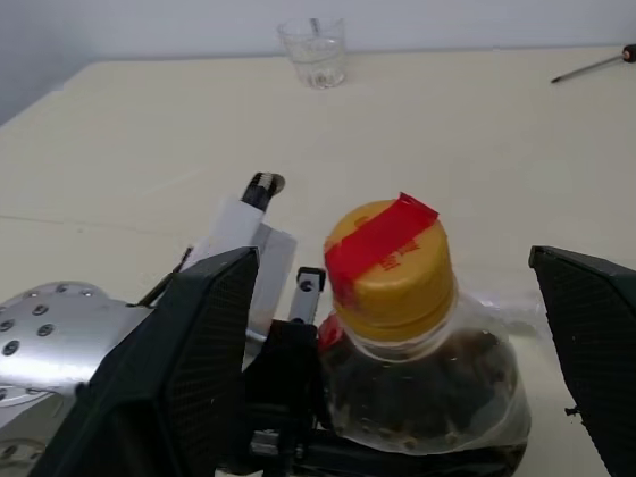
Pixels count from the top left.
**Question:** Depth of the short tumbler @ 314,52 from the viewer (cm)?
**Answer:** around 56.8 cm

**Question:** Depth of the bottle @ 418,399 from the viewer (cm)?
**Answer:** around 11.4 cm

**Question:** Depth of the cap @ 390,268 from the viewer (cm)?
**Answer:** around 9.1 cm

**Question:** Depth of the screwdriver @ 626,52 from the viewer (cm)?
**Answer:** around 52.8 cm

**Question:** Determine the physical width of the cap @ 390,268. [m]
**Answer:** around 0.026 m

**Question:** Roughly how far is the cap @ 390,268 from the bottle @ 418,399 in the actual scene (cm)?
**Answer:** around 4.3 cm

